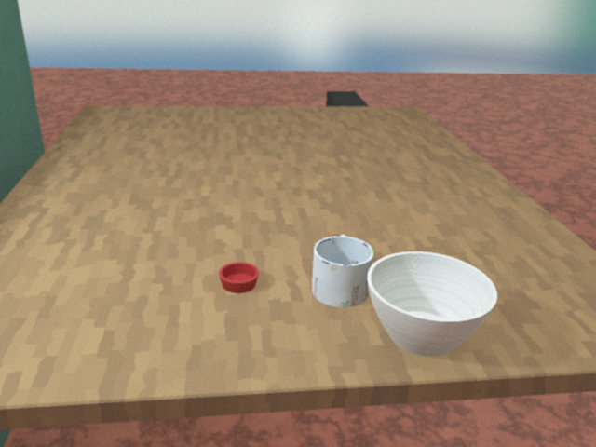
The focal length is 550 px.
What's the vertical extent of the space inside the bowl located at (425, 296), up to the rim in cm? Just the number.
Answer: 6.5
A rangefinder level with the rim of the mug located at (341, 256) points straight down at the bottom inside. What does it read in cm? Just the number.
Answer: 5.4
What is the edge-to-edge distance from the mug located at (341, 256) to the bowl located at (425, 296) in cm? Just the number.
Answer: 1.7
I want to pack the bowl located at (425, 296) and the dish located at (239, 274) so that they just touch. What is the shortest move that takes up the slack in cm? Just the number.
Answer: 15.0
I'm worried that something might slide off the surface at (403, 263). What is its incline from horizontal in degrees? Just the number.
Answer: 76
